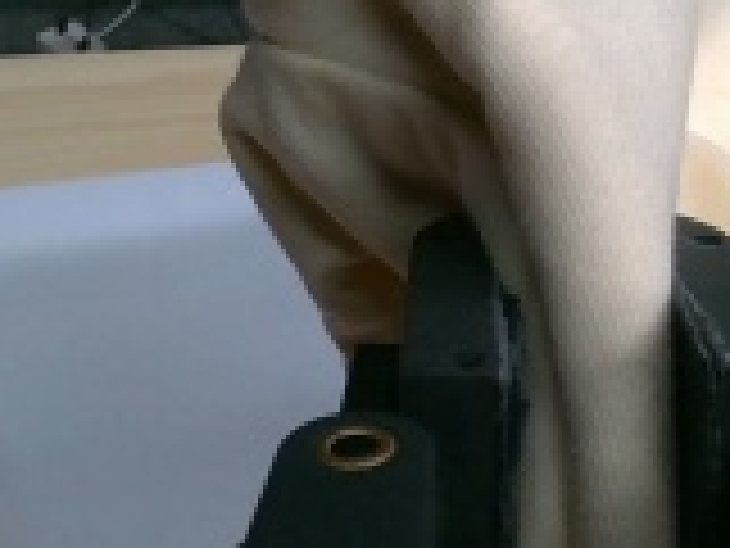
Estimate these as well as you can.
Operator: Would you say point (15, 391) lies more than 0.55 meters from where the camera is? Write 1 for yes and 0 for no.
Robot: 0
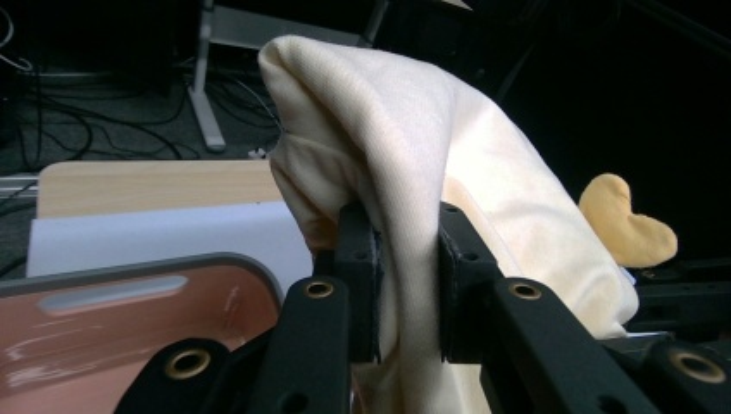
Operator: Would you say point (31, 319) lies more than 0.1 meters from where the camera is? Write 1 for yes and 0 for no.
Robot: 1
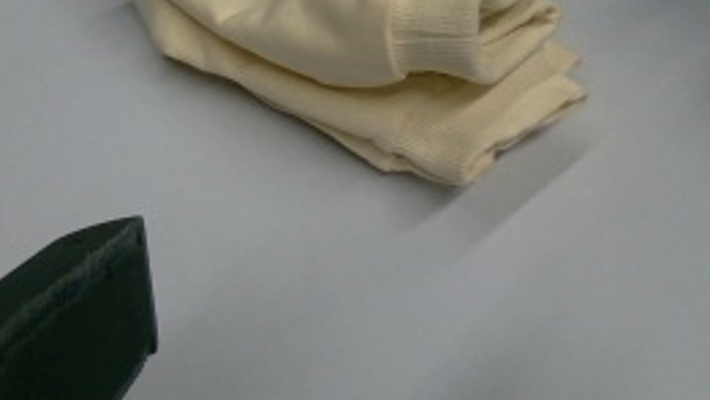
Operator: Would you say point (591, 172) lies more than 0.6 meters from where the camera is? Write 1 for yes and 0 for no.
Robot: 0
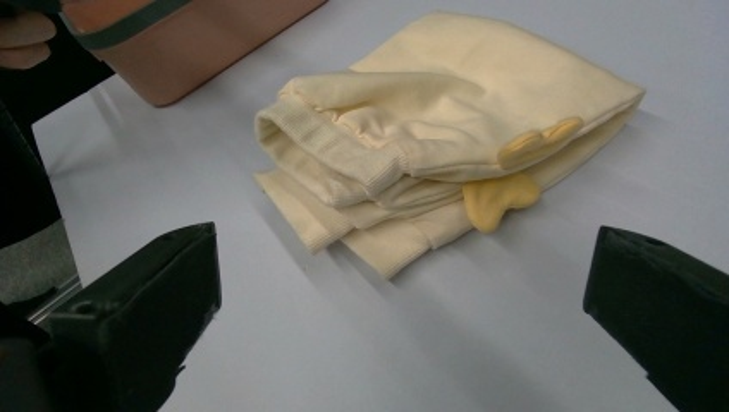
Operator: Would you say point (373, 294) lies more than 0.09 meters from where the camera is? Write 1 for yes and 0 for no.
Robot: 1
